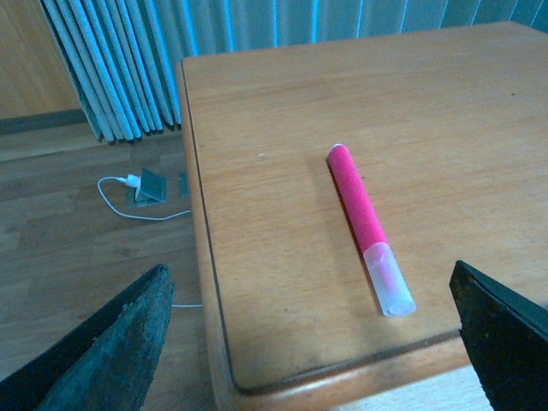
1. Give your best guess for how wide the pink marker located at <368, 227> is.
1.6 cm
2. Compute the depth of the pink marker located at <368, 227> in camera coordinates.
19.7 cm
